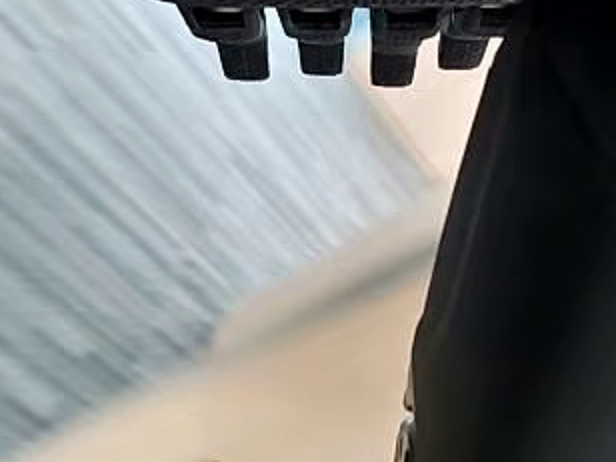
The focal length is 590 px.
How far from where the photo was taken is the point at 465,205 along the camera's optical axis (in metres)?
0.061

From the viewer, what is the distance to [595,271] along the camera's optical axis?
0.049m

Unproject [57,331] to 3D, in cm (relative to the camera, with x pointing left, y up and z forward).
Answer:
(38.8, -15.2, 98.5)

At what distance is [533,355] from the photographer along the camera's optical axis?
0.055m

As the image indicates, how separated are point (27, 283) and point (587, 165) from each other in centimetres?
103.5

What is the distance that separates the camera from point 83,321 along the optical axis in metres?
1.022

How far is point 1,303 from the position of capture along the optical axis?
3.061 feet

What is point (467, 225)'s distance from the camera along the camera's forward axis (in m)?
0.061

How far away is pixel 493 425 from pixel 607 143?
31 millimetres

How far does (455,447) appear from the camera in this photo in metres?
0.066

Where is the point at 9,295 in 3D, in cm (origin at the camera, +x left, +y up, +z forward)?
(44.5, -9.2, 94.7)

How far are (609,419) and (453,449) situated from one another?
0.057 feet

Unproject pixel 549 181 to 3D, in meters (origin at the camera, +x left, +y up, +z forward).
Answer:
(-0.020, 0.004, 0.050)

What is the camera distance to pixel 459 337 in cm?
6.3

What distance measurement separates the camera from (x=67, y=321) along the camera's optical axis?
39.47 inches

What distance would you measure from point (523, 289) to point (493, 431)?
0.63 inches
